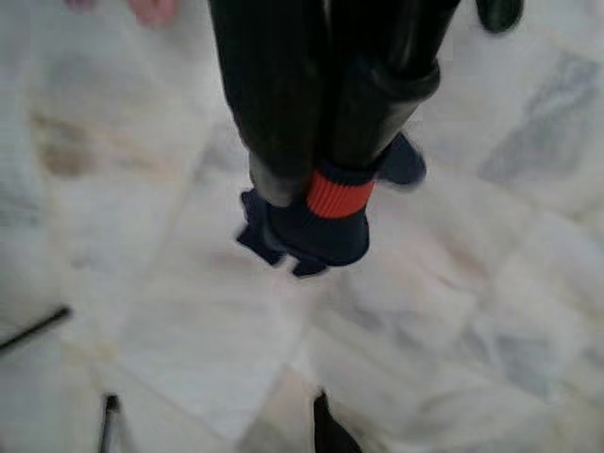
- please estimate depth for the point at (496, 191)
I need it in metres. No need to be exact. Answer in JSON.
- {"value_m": 0.67}
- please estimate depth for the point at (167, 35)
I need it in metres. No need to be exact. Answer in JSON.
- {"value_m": 0.60}
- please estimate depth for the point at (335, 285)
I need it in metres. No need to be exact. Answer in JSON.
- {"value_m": 0.71}
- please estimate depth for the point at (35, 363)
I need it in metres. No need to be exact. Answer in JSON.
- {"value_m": 0.78}
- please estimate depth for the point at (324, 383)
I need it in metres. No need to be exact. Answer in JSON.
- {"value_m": 0.77}
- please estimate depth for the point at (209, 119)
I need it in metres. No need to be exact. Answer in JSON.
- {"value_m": 0.64}
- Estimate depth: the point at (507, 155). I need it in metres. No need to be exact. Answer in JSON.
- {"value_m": 0.67}
